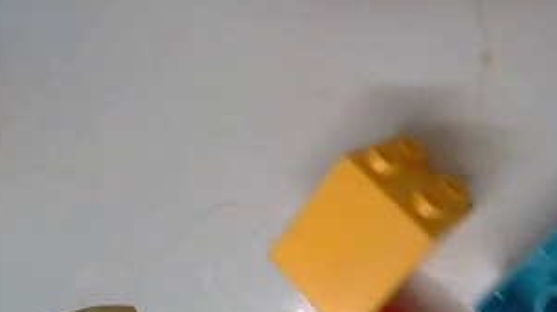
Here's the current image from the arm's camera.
- Nudging the orange-yellow brick located at (366,234) so it sits further from the image's vertical centre line means moving it which way, right or left?
A: right
B: left
- A: right
- Could the gripper sweep through the whole right half of the photo and hit the orange-yellow brick located at (366,234)?
A: no
B: yes
- B: yes
